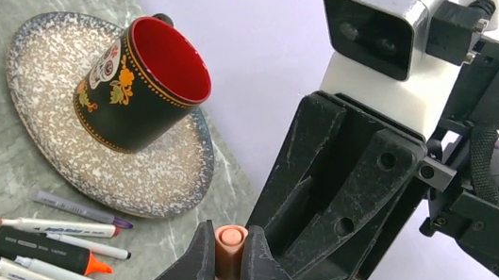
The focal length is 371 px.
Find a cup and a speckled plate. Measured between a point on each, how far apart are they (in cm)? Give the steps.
Cup: pixel (140, 78), depth ≈ 34.3 cm
Speckled plate: pixel (45, 54), depth ≈ 39.6 cm
Gap across the image ≈ 12.6 cm
Depth gap = 39.6 − 34.3 = 5.3 cm
Total distance = √(gap across the image² + depth gap²) = √(12.6² + 5.3²) = 13.7 cm
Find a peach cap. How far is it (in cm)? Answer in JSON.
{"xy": [231, 241], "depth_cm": 12.3}
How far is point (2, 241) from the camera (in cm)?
28.5
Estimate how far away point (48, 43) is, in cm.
40.3
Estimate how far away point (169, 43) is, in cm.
40.9
